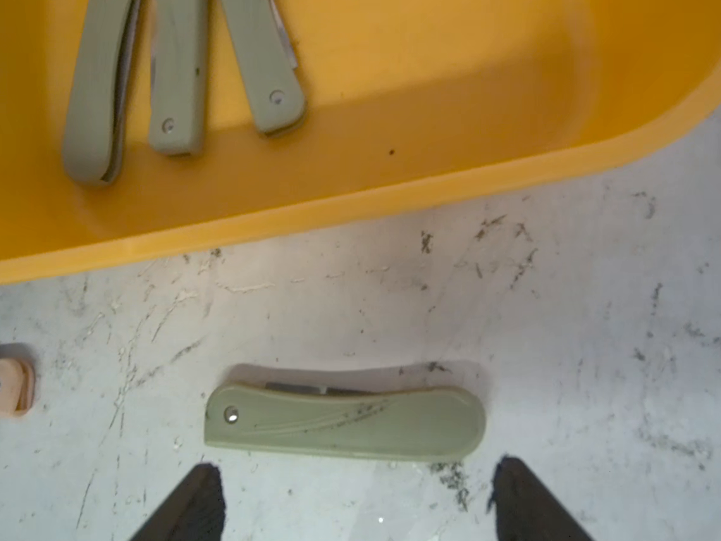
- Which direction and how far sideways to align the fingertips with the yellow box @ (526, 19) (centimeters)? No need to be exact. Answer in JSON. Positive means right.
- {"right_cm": 7}
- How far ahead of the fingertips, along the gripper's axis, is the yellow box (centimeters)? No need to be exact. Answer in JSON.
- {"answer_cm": 12}
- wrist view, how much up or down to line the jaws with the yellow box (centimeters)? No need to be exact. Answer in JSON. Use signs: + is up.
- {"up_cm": 9}
